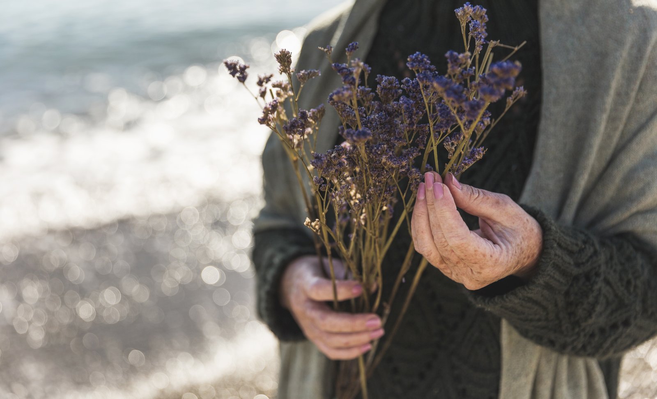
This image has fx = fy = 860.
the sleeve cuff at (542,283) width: 10 centimetres
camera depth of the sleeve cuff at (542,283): 74 centimetres
